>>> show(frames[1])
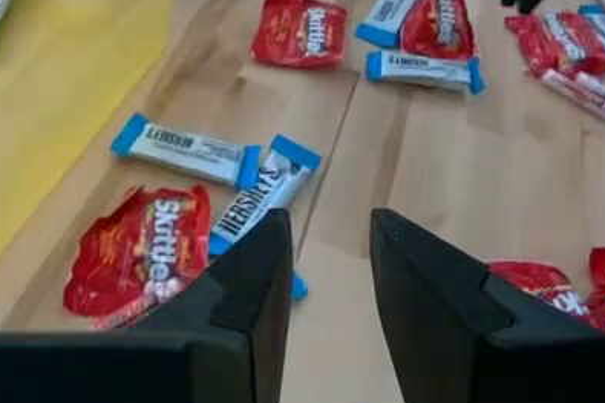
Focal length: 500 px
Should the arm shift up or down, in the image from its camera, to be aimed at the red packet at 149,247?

down

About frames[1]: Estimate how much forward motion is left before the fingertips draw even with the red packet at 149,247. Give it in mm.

141 mm

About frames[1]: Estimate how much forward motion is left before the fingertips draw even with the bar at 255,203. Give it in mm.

173 mm

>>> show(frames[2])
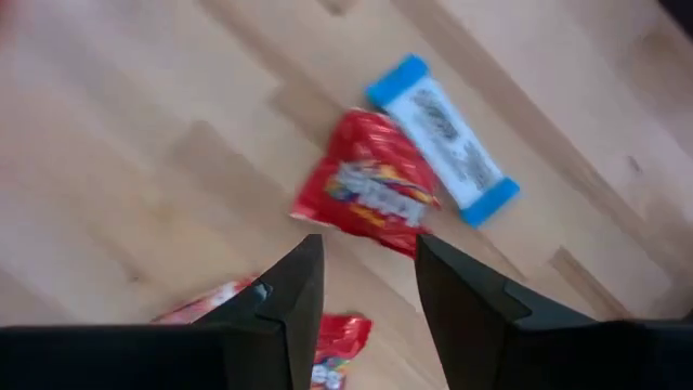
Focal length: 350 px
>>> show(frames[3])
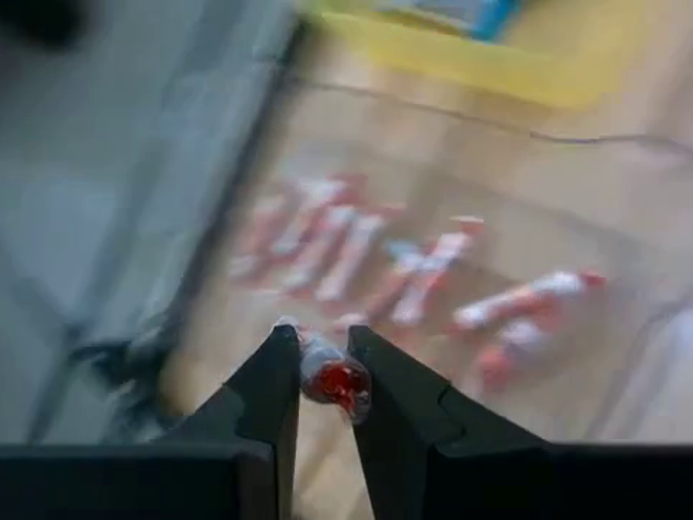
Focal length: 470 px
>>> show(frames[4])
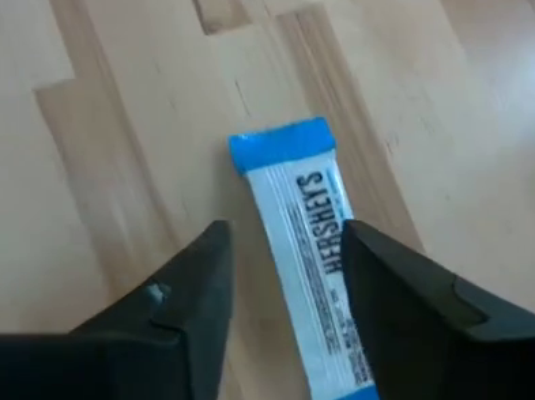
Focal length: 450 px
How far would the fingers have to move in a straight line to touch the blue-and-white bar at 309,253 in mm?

22 mm

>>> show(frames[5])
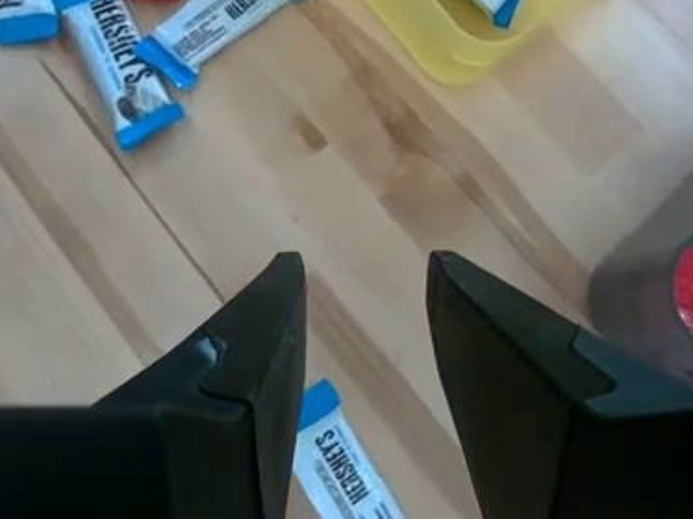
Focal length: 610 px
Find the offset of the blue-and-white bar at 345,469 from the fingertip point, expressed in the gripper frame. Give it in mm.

left by 1 mm, down by 147 mm and forward by 98 mm

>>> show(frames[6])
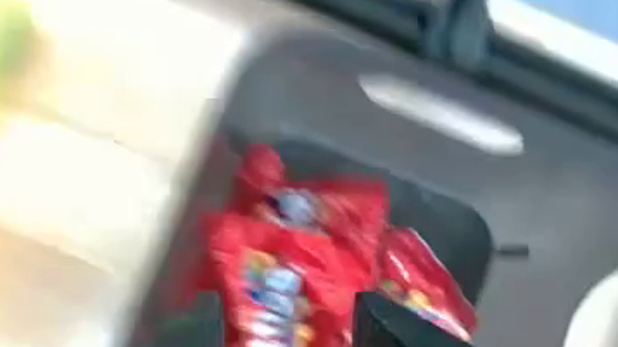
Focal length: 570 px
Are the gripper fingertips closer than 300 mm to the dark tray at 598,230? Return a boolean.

true

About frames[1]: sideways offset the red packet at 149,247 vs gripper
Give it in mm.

left by 87 mm

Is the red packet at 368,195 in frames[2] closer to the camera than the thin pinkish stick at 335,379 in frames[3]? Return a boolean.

false

